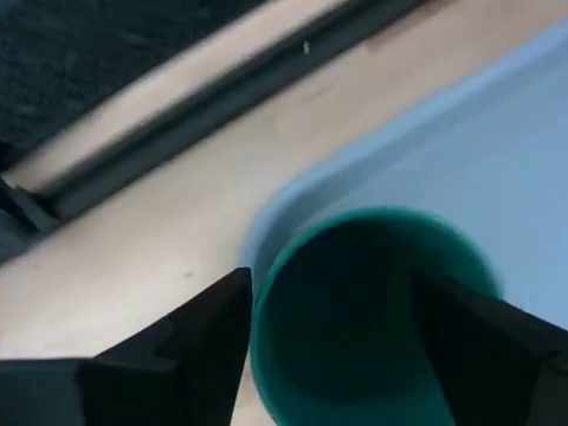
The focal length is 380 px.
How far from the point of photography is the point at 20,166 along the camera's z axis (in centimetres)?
21.2

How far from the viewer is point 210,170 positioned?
0.216 meters

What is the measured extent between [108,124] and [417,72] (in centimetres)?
17.5

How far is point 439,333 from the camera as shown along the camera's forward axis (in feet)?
0.286

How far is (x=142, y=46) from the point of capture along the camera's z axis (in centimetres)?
21.3

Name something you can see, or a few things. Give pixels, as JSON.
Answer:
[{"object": "cup", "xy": [369, 310]}]

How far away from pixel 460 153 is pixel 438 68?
0.050 metres

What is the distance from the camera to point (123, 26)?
0.700 ft

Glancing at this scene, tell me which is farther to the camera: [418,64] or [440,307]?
[418,64]

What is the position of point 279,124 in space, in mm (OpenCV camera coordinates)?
(-2, -49, 216)

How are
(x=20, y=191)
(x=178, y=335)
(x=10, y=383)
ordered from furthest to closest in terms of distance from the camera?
(x=20, y=191)
(x=178, y=335)
(x=10, y=383)

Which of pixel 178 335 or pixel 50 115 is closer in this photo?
pixel 178 335

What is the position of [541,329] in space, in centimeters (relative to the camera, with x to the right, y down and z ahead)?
(4.6, 2.1, 6.6)

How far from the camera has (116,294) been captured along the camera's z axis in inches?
8.49

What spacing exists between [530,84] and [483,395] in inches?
8.19

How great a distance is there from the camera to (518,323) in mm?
69

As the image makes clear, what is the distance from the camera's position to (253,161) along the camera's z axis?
0.708 ft

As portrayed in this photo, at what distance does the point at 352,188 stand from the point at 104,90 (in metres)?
0.146
